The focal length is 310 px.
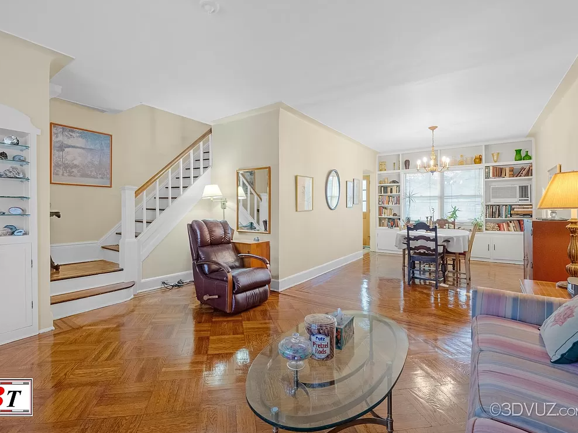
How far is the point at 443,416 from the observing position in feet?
6.23

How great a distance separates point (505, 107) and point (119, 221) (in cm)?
633

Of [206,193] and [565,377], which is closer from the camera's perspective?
[565,377]

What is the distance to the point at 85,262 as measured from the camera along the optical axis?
4.62 m

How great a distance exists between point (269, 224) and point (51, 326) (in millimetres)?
2825

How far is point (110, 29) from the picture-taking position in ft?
8.14

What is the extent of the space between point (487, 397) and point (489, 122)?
17.9 feet

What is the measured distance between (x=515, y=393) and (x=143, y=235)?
14.3 ft

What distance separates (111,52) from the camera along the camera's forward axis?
2841 mm

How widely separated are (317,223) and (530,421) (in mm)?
4381

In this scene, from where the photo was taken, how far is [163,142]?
596 centimetres

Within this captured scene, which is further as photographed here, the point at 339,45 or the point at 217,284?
the point at 217,284

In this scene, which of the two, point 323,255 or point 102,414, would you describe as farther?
point 323,255

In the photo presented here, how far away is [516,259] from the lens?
22.3 feet

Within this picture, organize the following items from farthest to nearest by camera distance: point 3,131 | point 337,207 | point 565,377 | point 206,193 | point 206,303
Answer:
point 337,207, point 206,193, point 206,303, point 3,131, point 565,377

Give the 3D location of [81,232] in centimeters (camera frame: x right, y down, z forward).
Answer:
(-331, 25, 470)

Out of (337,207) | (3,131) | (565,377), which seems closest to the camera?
(565,377)

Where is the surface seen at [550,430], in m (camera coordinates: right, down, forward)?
(0.91, 0.75, 1.18)

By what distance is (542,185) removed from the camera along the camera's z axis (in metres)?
6.16

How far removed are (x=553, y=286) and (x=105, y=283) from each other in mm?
4838

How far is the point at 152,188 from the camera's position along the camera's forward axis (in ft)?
18.4

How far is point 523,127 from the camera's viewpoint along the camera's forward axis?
600cm

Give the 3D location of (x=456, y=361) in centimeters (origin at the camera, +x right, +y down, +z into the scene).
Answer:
(131, 114, 258)
